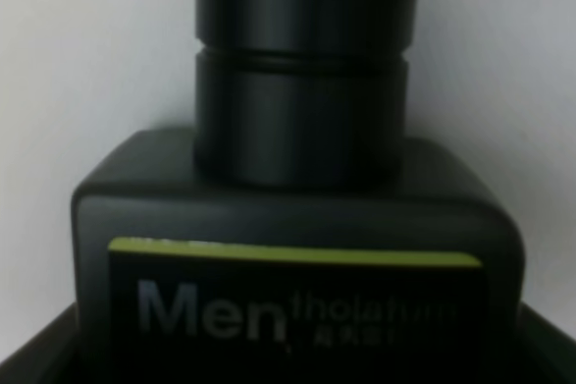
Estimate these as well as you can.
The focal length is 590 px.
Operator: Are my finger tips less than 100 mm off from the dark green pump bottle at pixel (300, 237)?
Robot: yes
